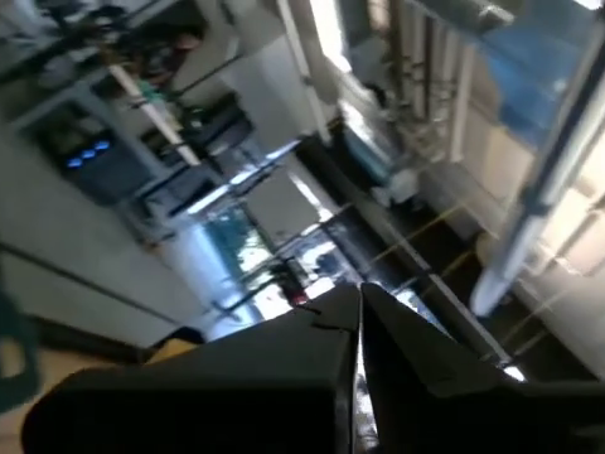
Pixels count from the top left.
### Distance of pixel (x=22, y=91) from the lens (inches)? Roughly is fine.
118 inches

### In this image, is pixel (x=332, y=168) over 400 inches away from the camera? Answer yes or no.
no

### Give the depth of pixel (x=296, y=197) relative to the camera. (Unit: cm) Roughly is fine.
452 centimeters

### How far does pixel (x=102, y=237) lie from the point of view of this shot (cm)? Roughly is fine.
306 centimeters

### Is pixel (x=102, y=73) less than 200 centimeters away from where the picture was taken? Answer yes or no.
no

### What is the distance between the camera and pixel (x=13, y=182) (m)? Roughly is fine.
2.43 meters

